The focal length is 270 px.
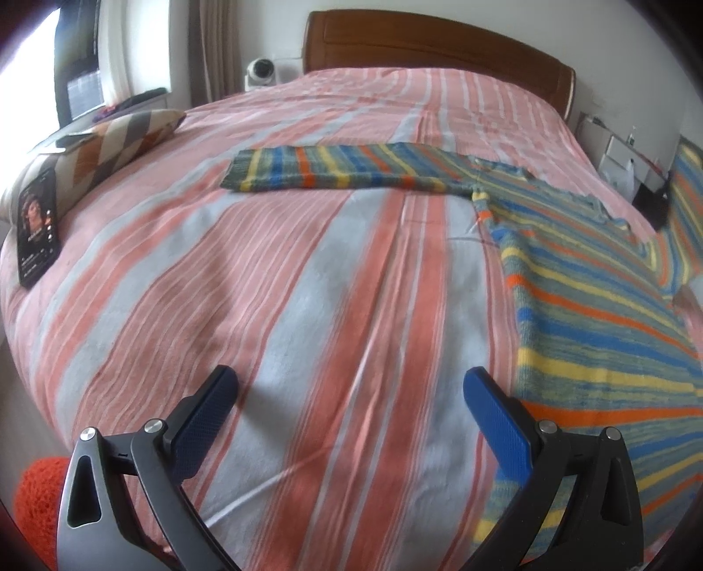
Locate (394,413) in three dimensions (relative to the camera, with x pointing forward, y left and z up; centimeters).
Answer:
(10.2, -1.9, -5.0)

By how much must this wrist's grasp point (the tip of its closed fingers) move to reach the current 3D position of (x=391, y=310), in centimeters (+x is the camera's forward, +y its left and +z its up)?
(0.4, -2.2, 2.5)

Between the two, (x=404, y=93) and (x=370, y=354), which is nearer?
(x=370, y=354)

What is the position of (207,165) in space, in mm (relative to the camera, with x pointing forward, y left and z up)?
(254, 160, 142)

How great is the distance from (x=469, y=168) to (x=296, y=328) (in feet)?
1.018

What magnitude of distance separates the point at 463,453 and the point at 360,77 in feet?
5.658

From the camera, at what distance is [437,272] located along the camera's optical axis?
15.4cm

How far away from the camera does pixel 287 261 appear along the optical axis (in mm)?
153

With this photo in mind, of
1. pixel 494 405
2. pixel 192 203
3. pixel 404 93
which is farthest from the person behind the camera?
pixel 404 93

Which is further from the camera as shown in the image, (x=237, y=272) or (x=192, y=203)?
(x=192, y=203)

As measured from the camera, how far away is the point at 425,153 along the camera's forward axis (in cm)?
30.8

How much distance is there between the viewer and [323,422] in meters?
0.099

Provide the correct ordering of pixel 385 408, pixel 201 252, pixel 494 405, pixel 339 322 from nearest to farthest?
pixel 494 405, pixel 385 408, pixel 339 322, pixel 201 252

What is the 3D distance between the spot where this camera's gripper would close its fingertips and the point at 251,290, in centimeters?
6.2

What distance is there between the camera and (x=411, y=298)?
14.0 centimetres

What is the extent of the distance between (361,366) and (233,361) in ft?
0.187

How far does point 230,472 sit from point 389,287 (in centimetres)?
11.9

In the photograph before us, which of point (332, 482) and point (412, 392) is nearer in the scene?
point (332, 482)

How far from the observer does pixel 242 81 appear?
5.049 feet

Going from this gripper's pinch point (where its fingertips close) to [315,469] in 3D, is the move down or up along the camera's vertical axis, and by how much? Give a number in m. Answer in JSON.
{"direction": "down", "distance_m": 0.034}

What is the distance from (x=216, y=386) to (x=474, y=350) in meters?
0.115

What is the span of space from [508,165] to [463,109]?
803 mm

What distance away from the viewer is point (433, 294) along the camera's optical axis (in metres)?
0.143

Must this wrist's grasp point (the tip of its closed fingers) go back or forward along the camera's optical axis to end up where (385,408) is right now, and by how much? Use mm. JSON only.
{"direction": "back", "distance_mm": 28}

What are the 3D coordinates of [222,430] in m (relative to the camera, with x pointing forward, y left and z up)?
(0.092, 0.051, -0.057)

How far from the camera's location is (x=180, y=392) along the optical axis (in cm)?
9.7

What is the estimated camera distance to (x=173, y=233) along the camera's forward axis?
166 mm
